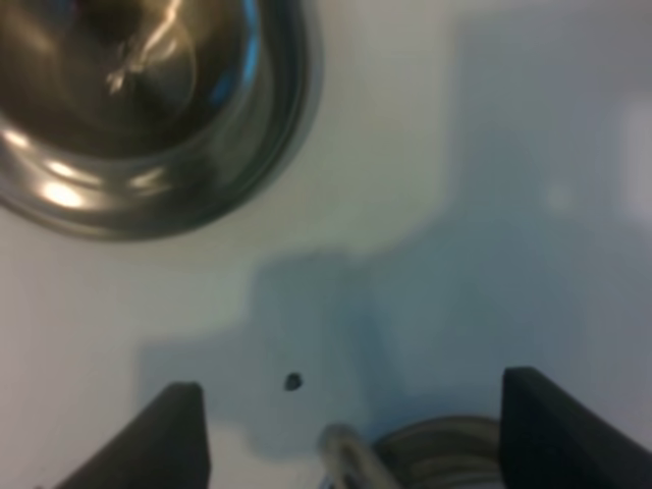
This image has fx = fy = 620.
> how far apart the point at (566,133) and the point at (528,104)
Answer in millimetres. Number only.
17
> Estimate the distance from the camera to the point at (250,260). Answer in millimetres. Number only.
181
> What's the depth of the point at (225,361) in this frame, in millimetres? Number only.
181
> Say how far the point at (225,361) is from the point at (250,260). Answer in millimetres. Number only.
30
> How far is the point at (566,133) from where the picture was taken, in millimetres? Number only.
201
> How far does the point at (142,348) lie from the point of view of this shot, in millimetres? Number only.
177
